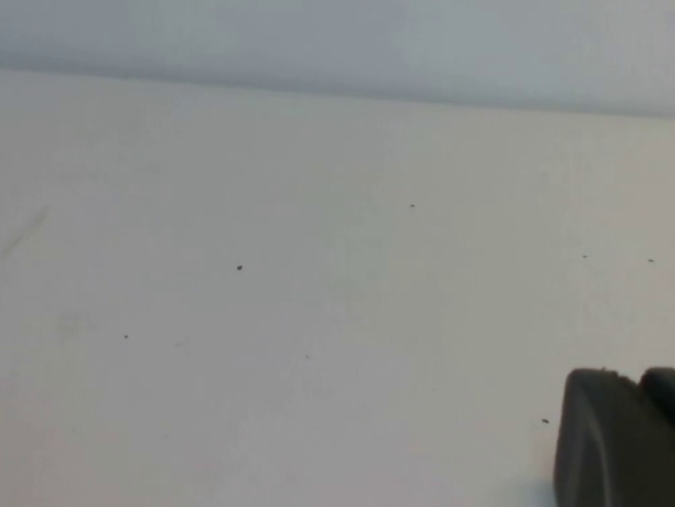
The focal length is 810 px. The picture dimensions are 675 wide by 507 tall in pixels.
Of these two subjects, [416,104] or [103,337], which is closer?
[103,337]

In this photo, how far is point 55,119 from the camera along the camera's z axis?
0.742 m

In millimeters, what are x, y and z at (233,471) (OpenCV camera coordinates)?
(-48, 101, 375)

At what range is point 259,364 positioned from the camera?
444 mm

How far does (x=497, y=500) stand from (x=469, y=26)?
1.669 ft

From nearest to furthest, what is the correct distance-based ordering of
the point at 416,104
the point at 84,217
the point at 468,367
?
1. the point at 468,367
2. the point at 84,217
3. the point at 416,104

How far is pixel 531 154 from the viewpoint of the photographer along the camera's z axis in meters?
0.705

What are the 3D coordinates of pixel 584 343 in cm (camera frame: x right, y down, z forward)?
(14.1, 5.1, 47.1)

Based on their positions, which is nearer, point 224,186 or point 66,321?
point 66,321

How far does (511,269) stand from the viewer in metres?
0.540

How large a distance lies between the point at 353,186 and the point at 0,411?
1.070 ft

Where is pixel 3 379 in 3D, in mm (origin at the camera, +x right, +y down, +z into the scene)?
(-175, 66, 426)

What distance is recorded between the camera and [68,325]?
46.8 centimetres

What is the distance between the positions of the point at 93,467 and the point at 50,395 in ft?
0.196

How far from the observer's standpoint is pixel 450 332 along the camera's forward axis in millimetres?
476

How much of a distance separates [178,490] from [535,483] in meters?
0.163

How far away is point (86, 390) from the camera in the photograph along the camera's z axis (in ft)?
1.380

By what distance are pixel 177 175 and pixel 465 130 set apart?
0.271m

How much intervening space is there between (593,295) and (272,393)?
0.720 ft

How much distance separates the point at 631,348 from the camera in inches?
18.46

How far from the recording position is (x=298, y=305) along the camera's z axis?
0.494 meters

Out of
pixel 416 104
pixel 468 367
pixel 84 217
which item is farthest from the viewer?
pixel 416 104

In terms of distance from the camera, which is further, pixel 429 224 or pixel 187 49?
pixel 187 49
